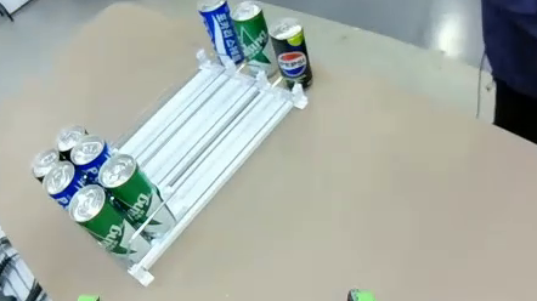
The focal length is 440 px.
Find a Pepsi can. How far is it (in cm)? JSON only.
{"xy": [287, 34], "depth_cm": 63.8}
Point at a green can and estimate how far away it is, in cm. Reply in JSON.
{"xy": [122, 177], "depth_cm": 52.2}
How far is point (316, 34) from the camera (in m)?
2.212
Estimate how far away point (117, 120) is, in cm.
81.3
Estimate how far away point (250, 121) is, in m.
0.702
